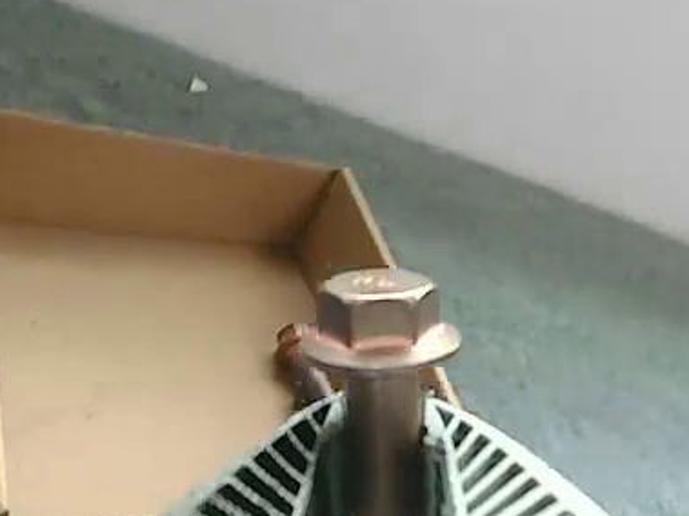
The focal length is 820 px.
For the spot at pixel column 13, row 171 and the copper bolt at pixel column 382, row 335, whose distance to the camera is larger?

the spot at pixel column 13, row 171

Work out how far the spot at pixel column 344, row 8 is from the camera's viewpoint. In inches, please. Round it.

18 in

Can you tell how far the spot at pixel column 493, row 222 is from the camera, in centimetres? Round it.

49 cm

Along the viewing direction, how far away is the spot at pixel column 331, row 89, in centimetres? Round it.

49 cm

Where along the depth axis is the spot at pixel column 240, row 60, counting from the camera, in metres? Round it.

0.48 m

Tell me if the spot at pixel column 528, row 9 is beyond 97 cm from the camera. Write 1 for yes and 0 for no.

0

